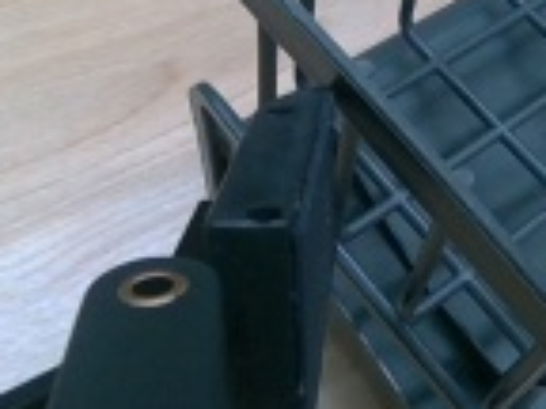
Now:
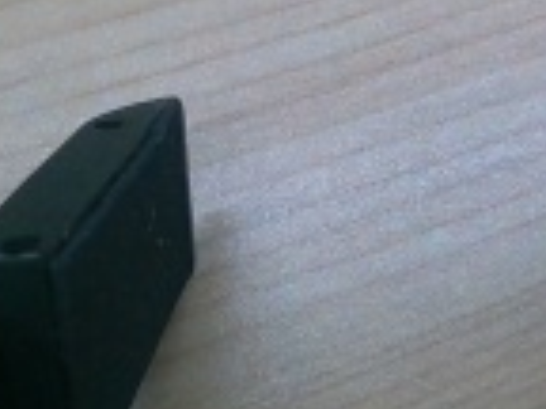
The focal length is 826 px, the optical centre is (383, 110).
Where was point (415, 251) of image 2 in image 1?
out of view
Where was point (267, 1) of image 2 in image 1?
out of view
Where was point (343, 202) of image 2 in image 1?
out of view
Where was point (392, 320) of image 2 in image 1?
out of view
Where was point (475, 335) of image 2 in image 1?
out of view
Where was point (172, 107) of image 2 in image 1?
on the gripper
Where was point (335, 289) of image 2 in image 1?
out of view
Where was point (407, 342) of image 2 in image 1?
out of view
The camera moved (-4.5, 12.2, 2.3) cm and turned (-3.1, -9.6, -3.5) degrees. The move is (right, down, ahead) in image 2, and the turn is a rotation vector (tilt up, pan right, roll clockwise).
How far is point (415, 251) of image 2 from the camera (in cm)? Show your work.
Match in image 1: out of view, so can't triangulate
Depth by eye ~ 10.9 cm
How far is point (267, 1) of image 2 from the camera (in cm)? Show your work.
Match in image 1: out of view, so can't triangulate
Depth by eye ~ 12.7 cm
